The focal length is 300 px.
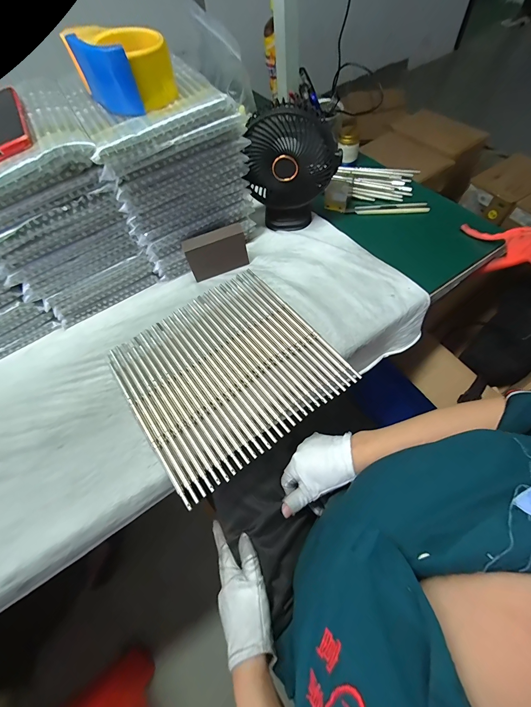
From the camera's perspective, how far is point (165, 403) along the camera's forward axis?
0.405 metres

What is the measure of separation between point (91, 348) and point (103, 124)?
0.300m

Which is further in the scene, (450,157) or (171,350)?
(450,157)

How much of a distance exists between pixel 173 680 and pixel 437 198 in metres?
1.361

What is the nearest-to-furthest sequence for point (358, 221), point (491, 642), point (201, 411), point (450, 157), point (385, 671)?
point (491, 642)
point (385, 671)
point (201, 411)
point (358, 221)
point (450, 157)

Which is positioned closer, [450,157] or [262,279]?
[262,279]

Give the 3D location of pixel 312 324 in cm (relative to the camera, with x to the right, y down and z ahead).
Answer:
(6.8, -4.3, 44.6)

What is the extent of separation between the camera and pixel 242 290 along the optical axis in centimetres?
50.1

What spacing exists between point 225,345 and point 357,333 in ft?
0.623

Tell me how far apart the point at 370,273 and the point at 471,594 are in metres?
0.416

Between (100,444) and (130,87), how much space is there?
42.4 centimetres

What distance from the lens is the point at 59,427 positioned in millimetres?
412

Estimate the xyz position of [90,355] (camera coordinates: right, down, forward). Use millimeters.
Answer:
(-270, 3, 470)

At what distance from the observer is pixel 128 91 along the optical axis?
1.144ft

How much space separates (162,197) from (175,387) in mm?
264

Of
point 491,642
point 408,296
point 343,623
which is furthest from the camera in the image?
point 408,296

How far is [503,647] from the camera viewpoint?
149 millimetres

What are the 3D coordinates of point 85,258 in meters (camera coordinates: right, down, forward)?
(-0.263, -0.139, 0.444)

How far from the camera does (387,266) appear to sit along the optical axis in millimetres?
482

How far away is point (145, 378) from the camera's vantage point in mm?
430

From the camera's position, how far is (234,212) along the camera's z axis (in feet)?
1.649

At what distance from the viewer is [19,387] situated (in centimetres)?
45.3

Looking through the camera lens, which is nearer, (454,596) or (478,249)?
(454,596)
